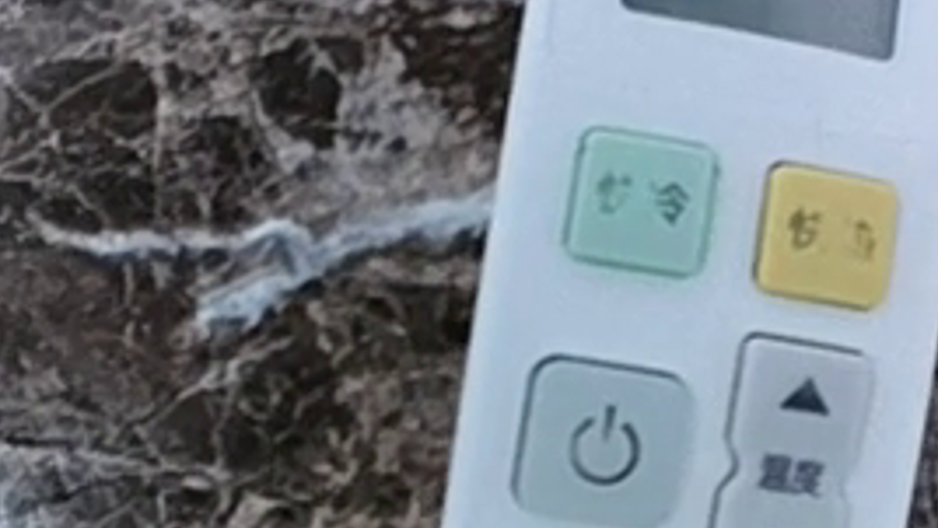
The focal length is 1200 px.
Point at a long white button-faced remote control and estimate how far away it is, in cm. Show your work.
Position in the image: (747, 64)
Edges: (472, 366), (917, 439)
Size in pixels = √((917 − 472)² + (439 − 366)²) = 451 px
True size ≈ 3.4 cm
Distance from the camera = focal length × true size ÷ size in pixels = 1200 × 3.4 ÷ 451 = 9.0 cm
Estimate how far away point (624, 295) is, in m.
0.087
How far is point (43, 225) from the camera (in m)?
0.106
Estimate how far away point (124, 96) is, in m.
0.105
